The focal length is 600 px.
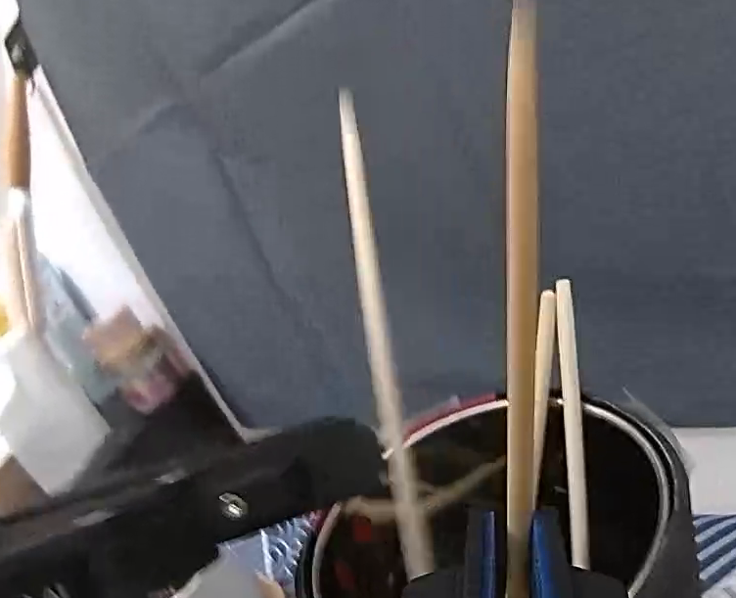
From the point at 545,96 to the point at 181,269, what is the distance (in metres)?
0.36

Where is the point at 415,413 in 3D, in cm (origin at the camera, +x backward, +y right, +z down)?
(-45.2, 3.5, 8.7)

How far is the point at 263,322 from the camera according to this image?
0.49m

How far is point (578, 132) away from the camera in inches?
10.61

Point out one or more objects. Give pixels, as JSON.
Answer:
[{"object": "upright chopstick", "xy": [521, 275]}]

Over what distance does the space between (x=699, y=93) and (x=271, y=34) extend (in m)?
0.24

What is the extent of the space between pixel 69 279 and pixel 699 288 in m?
0.67

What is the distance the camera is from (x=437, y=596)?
90 millimetres

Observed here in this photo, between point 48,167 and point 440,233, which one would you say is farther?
point 48,167

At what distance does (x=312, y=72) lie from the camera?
1.096 feet

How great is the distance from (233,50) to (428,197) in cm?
16.0

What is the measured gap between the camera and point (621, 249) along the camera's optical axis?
0.29 meters

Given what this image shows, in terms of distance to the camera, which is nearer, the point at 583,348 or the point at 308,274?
the point at 583,348

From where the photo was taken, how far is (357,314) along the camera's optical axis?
424mm

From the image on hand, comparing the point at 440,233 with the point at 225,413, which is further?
the point at 225,413

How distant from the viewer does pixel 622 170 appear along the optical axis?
267mm

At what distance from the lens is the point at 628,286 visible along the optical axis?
0.978 ft

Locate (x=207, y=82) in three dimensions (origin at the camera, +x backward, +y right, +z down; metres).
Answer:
(-0.382, -0.113, -0.147)
